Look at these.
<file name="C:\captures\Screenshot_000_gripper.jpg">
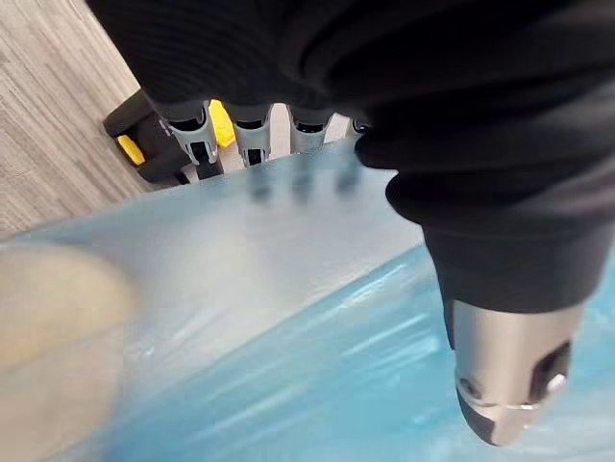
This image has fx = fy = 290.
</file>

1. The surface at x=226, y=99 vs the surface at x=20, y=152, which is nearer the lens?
That's the surface at x=226, y=99.
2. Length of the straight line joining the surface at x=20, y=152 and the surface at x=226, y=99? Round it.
Around 1.04 meters, point to point.
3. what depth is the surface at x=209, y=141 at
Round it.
The depth is 0.12 meters.
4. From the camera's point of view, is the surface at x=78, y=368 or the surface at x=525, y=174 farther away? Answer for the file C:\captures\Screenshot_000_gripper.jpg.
the surface at x=78, y=368
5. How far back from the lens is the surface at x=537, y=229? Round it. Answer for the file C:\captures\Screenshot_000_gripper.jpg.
It's about 0.06 meters away.
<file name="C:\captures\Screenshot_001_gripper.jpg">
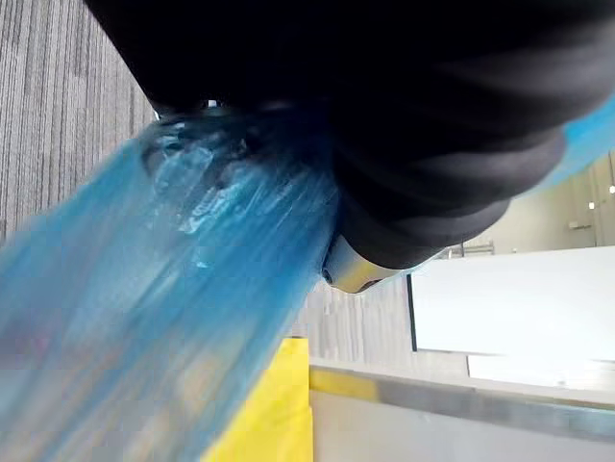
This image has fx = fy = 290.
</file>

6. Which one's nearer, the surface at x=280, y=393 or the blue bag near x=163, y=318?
The blue bag near x=163, y=318, I think.
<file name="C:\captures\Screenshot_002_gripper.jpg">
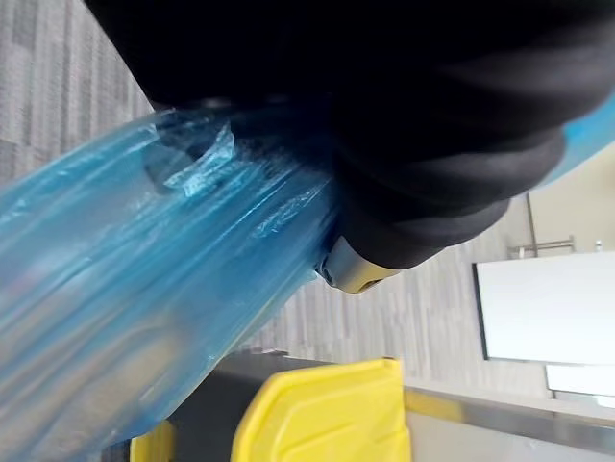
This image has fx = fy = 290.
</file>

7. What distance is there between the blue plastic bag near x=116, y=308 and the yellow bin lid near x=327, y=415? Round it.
About 0.34 meters.
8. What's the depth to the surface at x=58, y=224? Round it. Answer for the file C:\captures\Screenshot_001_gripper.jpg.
Approximately 0.08 meters.
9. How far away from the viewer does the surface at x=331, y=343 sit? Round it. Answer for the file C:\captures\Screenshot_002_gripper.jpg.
Estimated at 1.02 meters.
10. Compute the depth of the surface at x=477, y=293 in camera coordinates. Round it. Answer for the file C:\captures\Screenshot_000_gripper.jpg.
I'd estimate 0.06 meters.
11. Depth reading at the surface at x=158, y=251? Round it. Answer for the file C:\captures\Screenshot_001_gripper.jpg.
Maybe 0.09 meters.
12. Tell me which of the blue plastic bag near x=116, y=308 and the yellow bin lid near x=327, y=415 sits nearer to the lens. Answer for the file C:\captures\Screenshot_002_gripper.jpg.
The blue plastic bag.
